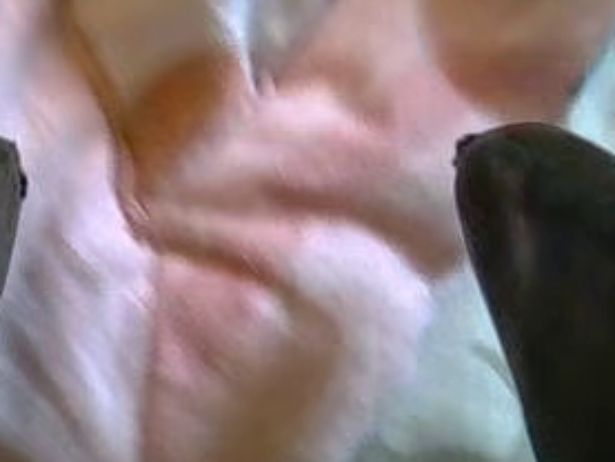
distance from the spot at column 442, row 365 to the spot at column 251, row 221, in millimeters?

About 33 millimeters.

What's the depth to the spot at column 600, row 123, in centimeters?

About 15.0 centimeters.

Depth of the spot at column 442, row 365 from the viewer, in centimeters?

About 12.3 centimeters.

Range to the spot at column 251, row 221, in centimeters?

About 11.2 centimeters.

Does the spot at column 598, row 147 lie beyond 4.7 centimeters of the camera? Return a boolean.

True

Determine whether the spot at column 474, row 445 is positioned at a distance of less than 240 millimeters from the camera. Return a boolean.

True

